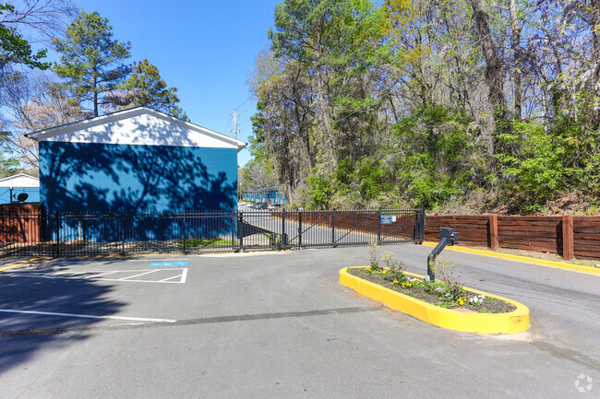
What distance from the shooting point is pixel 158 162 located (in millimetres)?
16188

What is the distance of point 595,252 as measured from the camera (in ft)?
30.0

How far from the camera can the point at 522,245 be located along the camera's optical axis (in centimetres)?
1123

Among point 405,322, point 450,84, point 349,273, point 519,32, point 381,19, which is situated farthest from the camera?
point 381,19

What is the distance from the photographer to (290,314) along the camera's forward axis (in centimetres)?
537

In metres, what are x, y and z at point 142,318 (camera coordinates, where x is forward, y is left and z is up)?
(5.23, 2.71, -2.05)

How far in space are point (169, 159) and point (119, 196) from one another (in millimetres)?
3094

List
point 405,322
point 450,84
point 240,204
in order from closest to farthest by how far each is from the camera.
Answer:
point 405,322
point 450,84
point 240,204

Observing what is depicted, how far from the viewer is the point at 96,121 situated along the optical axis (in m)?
15.2

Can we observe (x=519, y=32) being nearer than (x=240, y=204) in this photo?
Yes

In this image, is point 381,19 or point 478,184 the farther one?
point 381,19

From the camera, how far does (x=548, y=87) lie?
40.8 ft

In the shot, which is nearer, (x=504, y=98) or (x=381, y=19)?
(x=504, y=98)

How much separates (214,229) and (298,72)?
20785 mm

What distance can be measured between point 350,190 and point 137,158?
14.6 m

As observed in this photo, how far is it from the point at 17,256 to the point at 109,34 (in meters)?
26.3

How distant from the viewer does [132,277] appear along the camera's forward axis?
8352 millimetres

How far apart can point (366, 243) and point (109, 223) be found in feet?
42.2

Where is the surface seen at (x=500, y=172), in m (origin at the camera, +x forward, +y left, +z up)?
(14.83, -9.81, 1.31)

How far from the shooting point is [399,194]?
19.8 m

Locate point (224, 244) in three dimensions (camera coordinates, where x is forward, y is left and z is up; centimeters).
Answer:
(1438, 356, -214)

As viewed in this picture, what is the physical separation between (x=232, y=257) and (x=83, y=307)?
6.12m

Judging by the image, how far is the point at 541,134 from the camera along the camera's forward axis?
11852 millimetres
